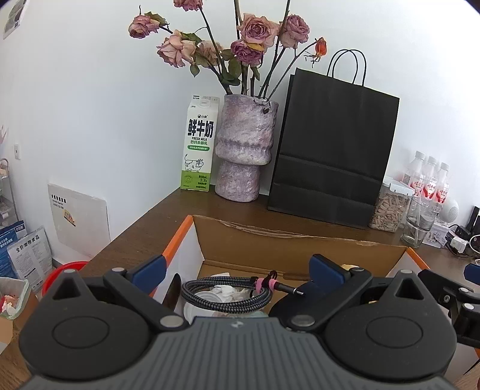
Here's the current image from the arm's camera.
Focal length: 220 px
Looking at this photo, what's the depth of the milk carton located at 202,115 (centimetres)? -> 48.6 cm
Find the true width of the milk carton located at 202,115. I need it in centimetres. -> 7.0 cm
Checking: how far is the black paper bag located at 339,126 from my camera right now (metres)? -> 0.432 m
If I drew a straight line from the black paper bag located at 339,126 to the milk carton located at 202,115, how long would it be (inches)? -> 12.1 in
